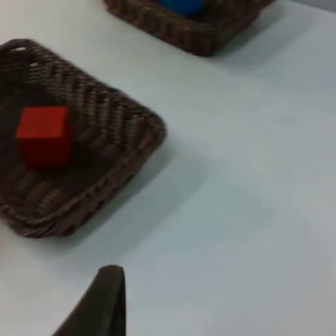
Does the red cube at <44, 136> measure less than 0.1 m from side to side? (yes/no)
Yes
